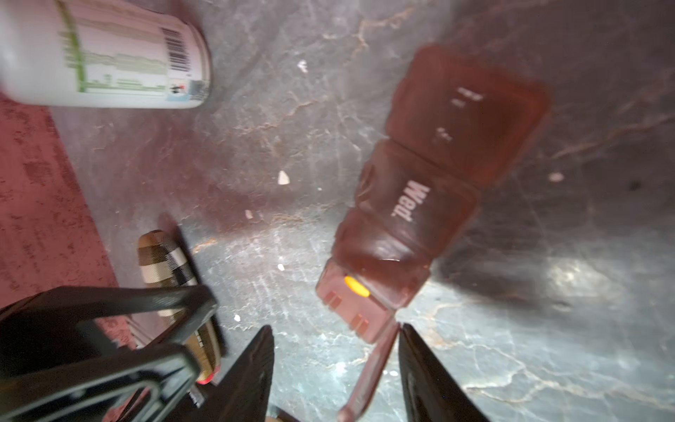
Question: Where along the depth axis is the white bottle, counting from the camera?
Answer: Around 11.4 centimetres

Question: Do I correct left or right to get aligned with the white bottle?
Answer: Left

